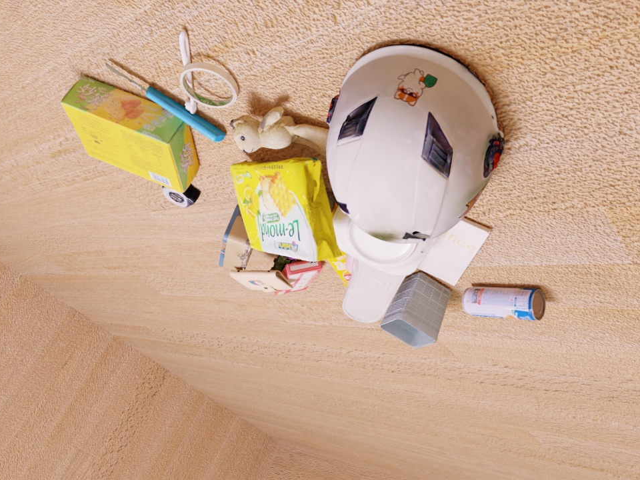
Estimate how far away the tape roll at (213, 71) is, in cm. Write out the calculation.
Edge pixels: (180, 84), (238, 85)
Real span ≈ 8.6 cm
Apparent span = √((238 − 180)² + (85 − 84)²) = 58 px
Focal length ≈ 610 px
Depth = focal length × real span ÷ apparent span = 610 × 8.6 ÷ 58 = 90.4 cm
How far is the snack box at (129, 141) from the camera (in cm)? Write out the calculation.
Edge pixels: (61, 104), (199, 161)
Real span ≈ 26.5 cm
Apparent span = √((199 − 61)² + (161 − 104)²) = 149 px
Depth = focal length × real span ÷ apparent span = 610 × 26.5 ÷ 149 = 108.5 cm
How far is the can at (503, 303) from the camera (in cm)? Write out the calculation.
Edge pixels: (462, 302), (545, 304)
Real span ≈ 14.4 cm
Apparent span = √((545 − 462)² + (304 − 302)²) = 83 px
Depth = focal length × real span ÷ apparent span = 610 × 14.4 ÷ 83 = 105.8 cm
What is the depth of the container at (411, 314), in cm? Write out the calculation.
Edge pixels: (436, 280), (402, 341)
Real span ≈ 13.3 cm
Apparent span = √((436 − 402)² + (341 − 280)²) = 70 px
Depth = focal length × real span ÷ apparent span = 610 × 13.3 ÷ 70 = 115.9 cm
